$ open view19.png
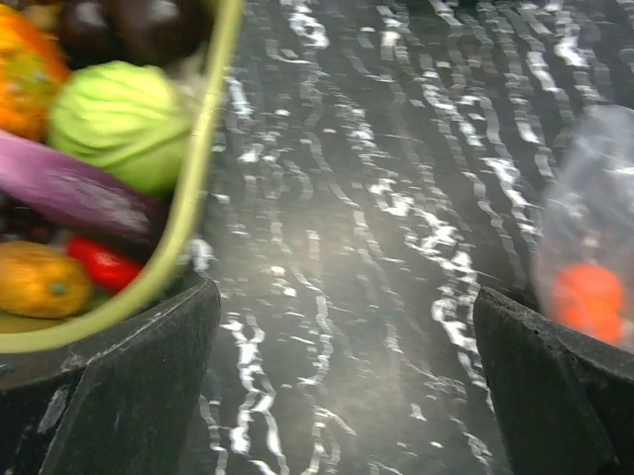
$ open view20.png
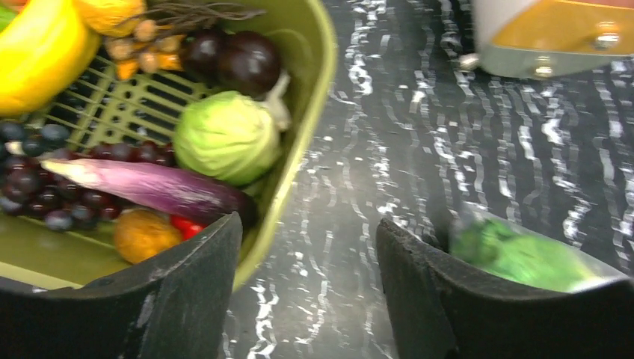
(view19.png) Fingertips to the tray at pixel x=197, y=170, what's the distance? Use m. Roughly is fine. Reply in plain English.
The distance from the fingertips to the tray at pixel x=197, y=170 is 0.12 m.

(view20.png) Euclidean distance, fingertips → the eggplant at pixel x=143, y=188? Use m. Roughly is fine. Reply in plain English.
The gap from the gripper tips to the eggplant at pixel x=143, y=188 is around 0.17 m.

